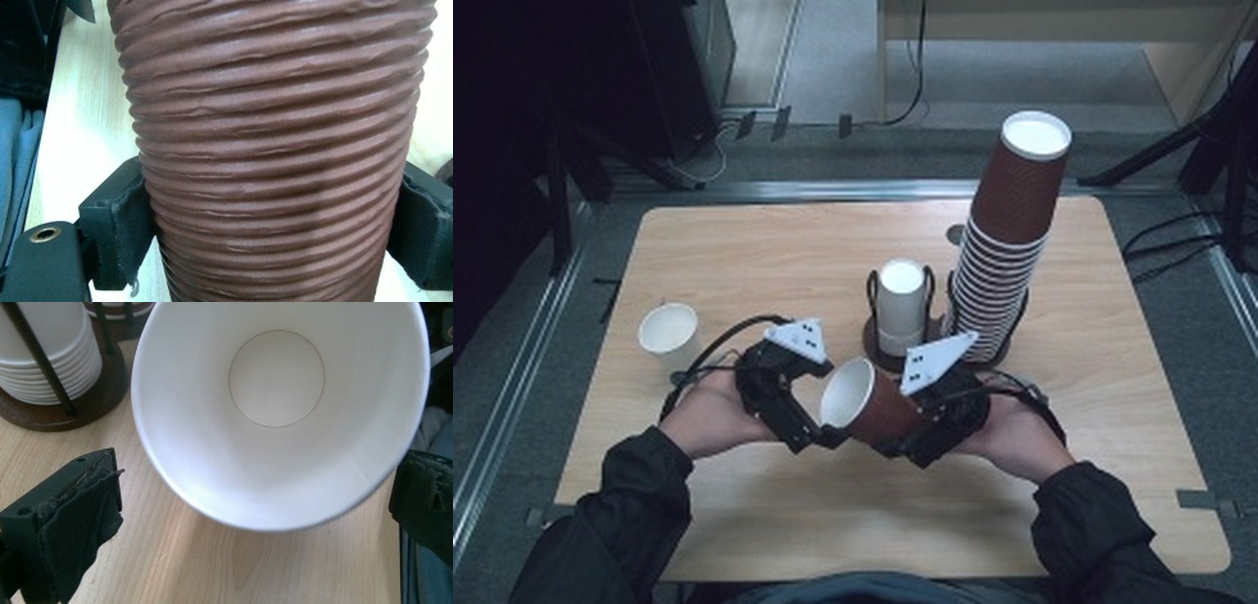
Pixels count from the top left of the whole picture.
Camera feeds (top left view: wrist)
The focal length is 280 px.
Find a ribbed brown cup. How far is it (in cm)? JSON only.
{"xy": [276, 143], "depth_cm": 5.0}
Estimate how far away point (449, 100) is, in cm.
21.9
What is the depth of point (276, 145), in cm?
5.0
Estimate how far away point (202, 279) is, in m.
0.065
